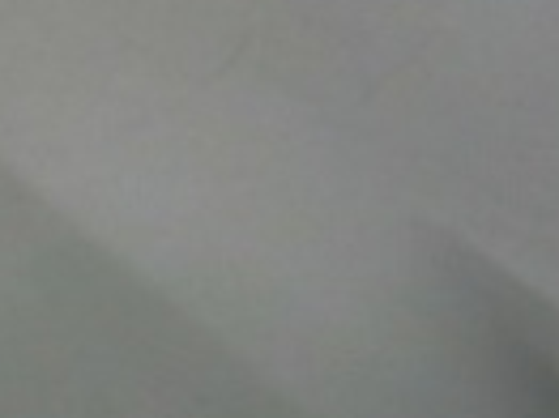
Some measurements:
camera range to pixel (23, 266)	11.9 cm
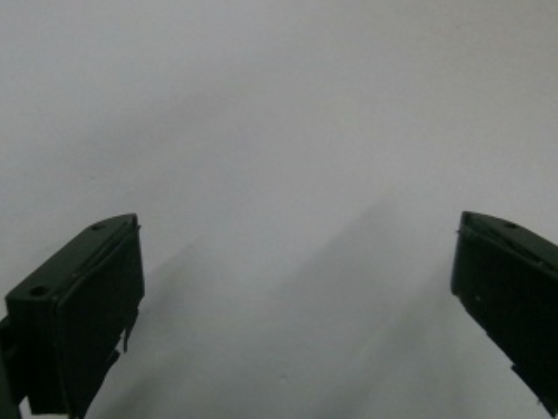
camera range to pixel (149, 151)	13.3 cm
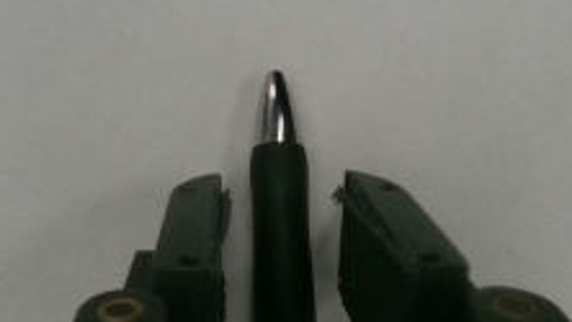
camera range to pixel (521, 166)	12.6 cm
